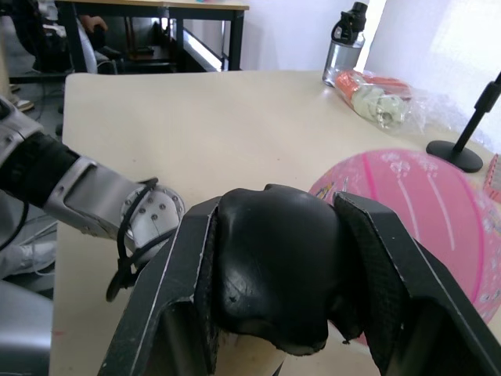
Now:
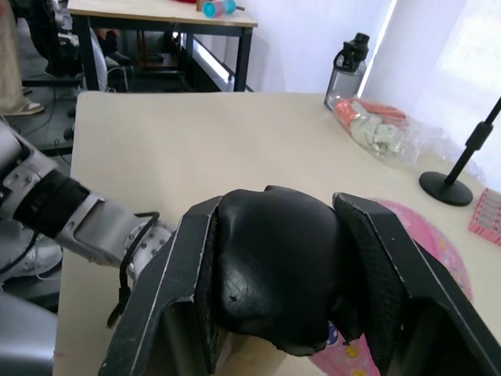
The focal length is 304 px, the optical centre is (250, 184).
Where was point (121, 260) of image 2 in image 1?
[118, 227]
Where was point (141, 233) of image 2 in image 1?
[138, 198]
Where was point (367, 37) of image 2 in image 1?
[365, 6]
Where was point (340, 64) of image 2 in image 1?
[338, 36]
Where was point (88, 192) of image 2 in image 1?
[78, 156]
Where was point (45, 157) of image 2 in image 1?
[29, 118]
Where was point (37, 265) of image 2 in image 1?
[35, 261]
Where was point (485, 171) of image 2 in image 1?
[492, 139]
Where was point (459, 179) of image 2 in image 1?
[467, 147]
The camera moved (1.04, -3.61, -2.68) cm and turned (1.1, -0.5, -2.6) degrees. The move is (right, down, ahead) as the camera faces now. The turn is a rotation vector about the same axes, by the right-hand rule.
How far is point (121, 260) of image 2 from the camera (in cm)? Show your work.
Match in image 1: (118, 227)
Lens distortion: small
Corrected for the turn = (118, 227) rotated by (-1.1, 0.5, 2.6) degrees = (119, 227)
Disparity in y = 227 - 260 = -33 px
Pixels from centre = 227 - 184 = 43 px
Depth = (focal length * move down - pixels from centre * move ahead) / disparity = (304 * (-3.61) - 43 * (-2.68)) / (-33) = (-1097.44 - (-115.24)) / (-33) = -982.2 / (-33) = 29.8 cm
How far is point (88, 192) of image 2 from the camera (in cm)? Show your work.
Match in image 1: (78, 156)
Lens distortion: small
Corrected for the turn = (78, 156) rotated by (-1.1, 0.5, 2.6) degrees = (83, 154)
Disparity in y = 154 - 192 = -38 px
Pixels from centre = 154 - 184 = -30 px
Depth = (focal length * move down - pixels from centre * move ahead) / disparity = (304 * (-3.61) - (-30) * (-2.68)) / (-38) = (-1097.44 - 80.4) / (-38) = -1177.84 / (-38) = 31.0 cm
